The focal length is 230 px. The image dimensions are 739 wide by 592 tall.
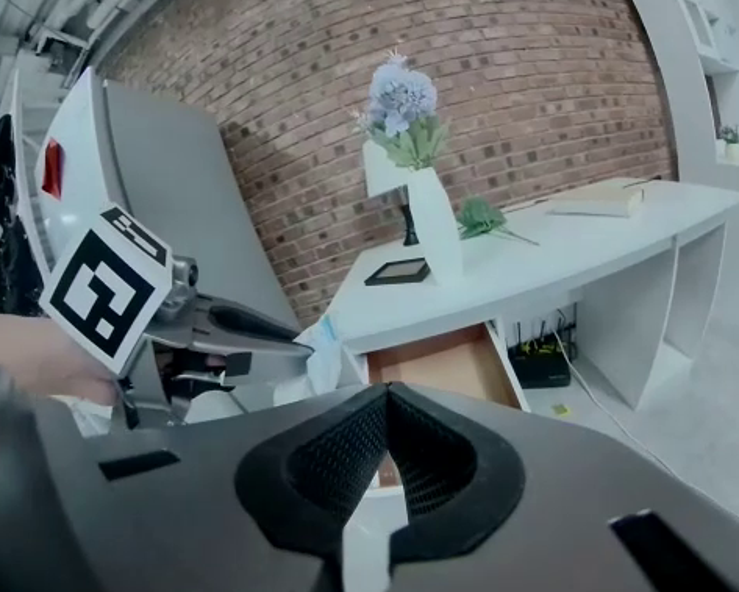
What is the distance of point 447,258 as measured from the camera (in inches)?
15.87

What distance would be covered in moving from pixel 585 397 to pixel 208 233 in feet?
4.816

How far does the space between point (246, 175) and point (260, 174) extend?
69mm

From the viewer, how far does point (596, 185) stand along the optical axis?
63.2 centimetres

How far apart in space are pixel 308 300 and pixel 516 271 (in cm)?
90.2

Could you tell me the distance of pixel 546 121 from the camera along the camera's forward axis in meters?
0.633

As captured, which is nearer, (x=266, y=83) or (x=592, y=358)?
(x=266, y=83)

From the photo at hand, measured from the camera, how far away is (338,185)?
2.803 feet

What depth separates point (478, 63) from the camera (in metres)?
0.579

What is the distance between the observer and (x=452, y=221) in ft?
1.234

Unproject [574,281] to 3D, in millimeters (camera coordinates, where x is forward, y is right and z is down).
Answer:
(318, 344, -15)

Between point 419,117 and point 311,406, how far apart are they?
13.96 inches

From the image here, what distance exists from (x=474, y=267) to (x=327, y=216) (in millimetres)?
657

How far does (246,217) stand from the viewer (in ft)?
2.808

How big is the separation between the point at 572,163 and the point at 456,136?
53.0cm

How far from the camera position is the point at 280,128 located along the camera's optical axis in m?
0.776

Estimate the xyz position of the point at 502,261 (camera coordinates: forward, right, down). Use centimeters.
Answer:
(42.7, 26.5, -6.5)

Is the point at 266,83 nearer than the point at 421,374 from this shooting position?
No

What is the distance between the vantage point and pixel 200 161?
2.101 feet

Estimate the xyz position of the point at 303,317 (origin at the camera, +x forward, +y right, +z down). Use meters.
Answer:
(1.138, -0.314, 0.107)

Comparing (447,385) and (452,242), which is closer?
(452,242)
